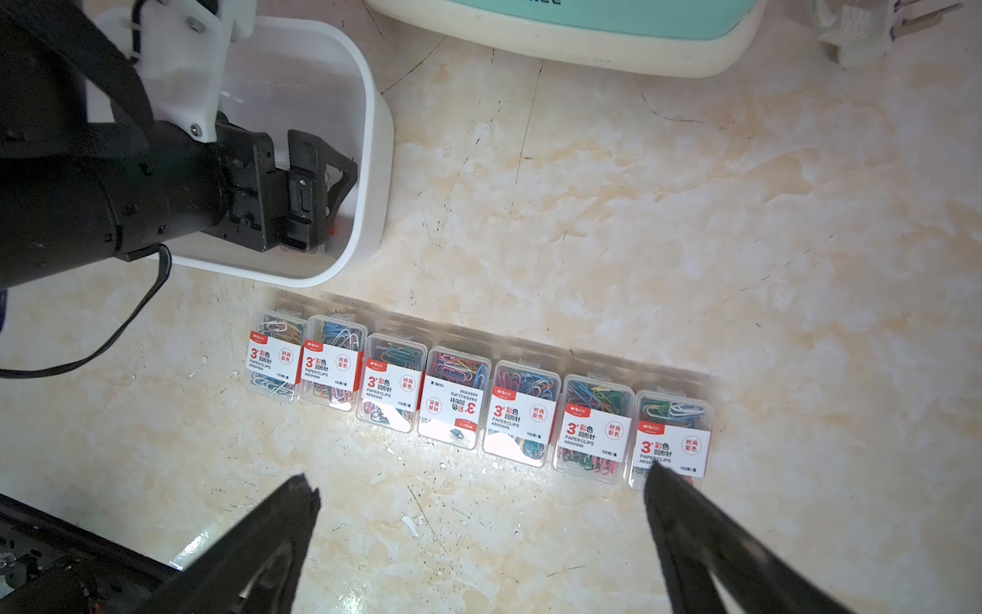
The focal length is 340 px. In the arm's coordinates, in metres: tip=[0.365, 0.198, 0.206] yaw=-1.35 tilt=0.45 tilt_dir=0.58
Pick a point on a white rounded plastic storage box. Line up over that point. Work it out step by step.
White rounded plastic storage box: at (298, 80)
Spot straight below the gripper: (521, 352)
Offset right in the picture ≈ -0.189 m
Offset up in the picture ≈ 0.212 m
Picture right, in the arm's axes = (cos(yaw), sin(yaw)) = (cos(-1.35), sin(-1.35)) = (0.219, -0.976)
Picture up, in the arm's axes = (-sin(yaw), cos(yaw)) = (0.976, 0.219)
Move = offset right × picture right + offset up × picture up = -0.189 × (0.219, -0.976) + 0.212 × (0.976, 0.219) = (0.166, 0.231) m
Target = tip + move = (0.365, 0.198) + (0.166, 0.231) = (0.531, 0.429) m
Distance to move = √(0.166² + 0.231²) = 0.284 m
Lined up already (within 0.02 m)? 0.284 ≥ 0.02, so no
